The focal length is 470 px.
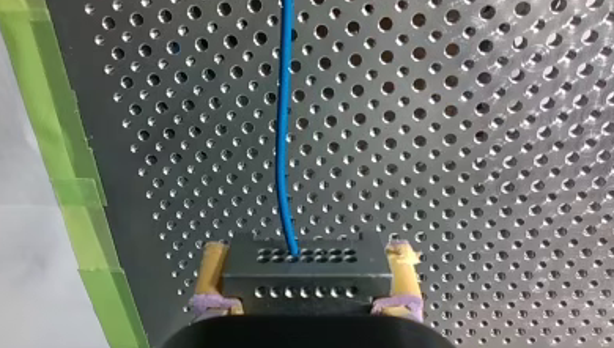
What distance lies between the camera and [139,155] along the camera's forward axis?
360 mm

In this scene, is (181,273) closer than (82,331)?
Yes

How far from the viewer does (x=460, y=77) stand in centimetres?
30.7

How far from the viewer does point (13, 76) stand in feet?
1.122

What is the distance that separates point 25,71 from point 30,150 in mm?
64

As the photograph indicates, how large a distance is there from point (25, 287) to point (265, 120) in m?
0.292

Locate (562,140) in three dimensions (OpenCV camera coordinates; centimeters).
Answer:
(17.0, -2.2, 31.9)

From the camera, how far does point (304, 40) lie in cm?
30.7

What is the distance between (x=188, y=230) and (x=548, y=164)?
0.275 meters

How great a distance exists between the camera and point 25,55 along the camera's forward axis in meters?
0.333

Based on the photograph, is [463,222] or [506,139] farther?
[463,222]

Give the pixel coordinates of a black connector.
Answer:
(306, 279)

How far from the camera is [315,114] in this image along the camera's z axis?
0.331 metres

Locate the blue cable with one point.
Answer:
(284, 123)

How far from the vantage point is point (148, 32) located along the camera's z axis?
0.316 m

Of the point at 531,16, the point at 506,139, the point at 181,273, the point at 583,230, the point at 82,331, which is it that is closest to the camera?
the point at 531,16

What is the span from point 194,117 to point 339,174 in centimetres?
11.3

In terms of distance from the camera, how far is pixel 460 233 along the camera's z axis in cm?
36.2

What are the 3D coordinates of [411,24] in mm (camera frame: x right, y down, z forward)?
(64, -92, 297)
